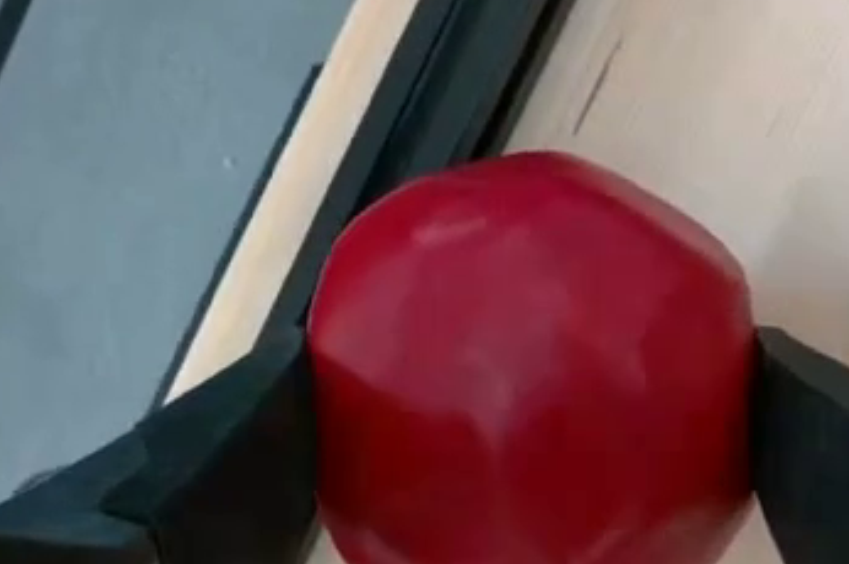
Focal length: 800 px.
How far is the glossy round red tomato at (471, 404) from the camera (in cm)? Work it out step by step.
True span ≈ 5.1 cm
Edge pixels: (317, 404), (747, 404)
Span in pixels = 747 − 317 = 430 px
Depth = focal length × true span ÷ span in pixels = 800 × 5.1 ÷ 430 = 9.5 cm
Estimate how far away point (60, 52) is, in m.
1.367
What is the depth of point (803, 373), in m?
0.089
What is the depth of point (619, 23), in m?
0.136
